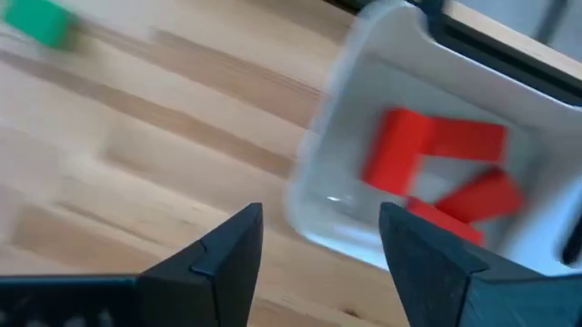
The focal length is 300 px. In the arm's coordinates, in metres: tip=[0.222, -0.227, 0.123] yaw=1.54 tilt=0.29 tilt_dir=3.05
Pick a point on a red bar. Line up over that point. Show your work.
Red bar: at (395, 158)
Where the gripper would land: (306, 175)
Offset right in the picture ≈ 0.065 m
Offset up in the picture ≈ 0.015 m
Picture right, in the arm's axes = (cos(yaw), sin(yaw)) = (cos(1.54), sin(1.54)) = (0.031, 1.000)
Picture up, in the arm's axes = (-sin(yaw), cos(yaw)) = (-1.000, 0.031)
Move = offset right × picture right + offset up × picture up = 0.065 × (0.031, 1.000) + 0.015 × (-1.000, 0.031) = (-0.013, 0.065) m
Target = tip + move = (0.222, -0.227) + (-0.013, 0.065) = (0.209, -0.162) m
Length of the move = √((-0.013)² + 0.065²) = 0.066 m
Lined up before the move (within 0.02 m)? 0.066 ≥ 0.02, so no
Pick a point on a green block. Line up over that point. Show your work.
Green block: at (39, 17)
Where the gripper would land: (306, 175)
Offset right in the picture ≈ -0.187 m
Offset up in the picture ≈ 0.113 m
Picture right, in the arm's axes = (cos(yaw), sin(yaw)) = (cos(1.54), sin(1.54)) = (0.031, 1.000)
Picture up, in the arm's axes = (-sin(yaw), cos(yaw)) = (-1.000, 0.031)
Move = offset right × picture right + offset up × picture up = -0.187 × (0.031, 1.000) + 0.113 × (-1.000, 0.031) = (-0.119, -0.183) m
Target = tip + move = (0.222, -0.227) + (-0.119, -0.183) = (0.103, -0.410) m
Length of the move = √((-0.119)² + (-0.183)²) = 0.218 m
Lined up before the move (within 0.02 m)? 0.218 ≥ 0.02, so no
